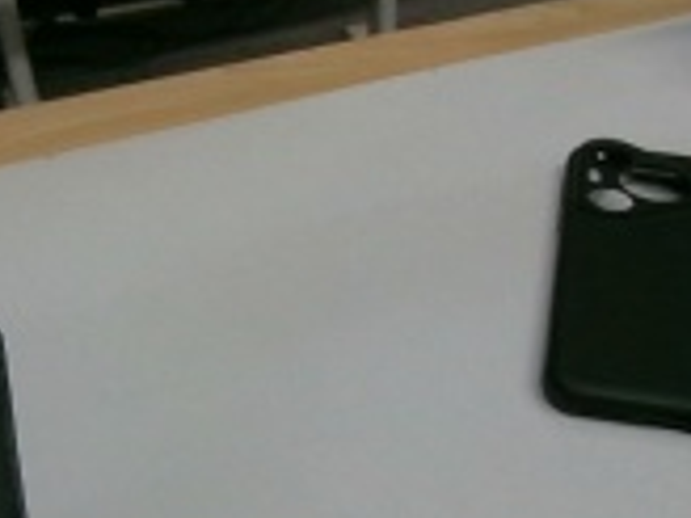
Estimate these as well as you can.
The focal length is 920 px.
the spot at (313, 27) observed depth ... 218.8 cm
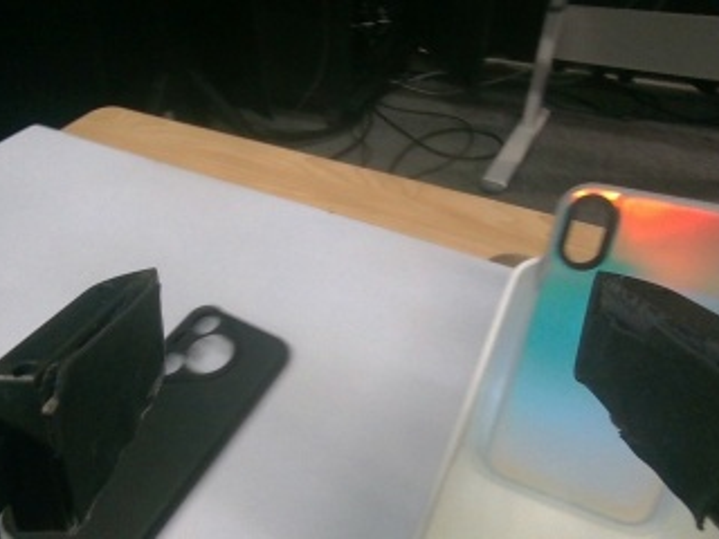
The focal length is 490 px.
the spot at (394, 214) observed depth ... 43.6 cm
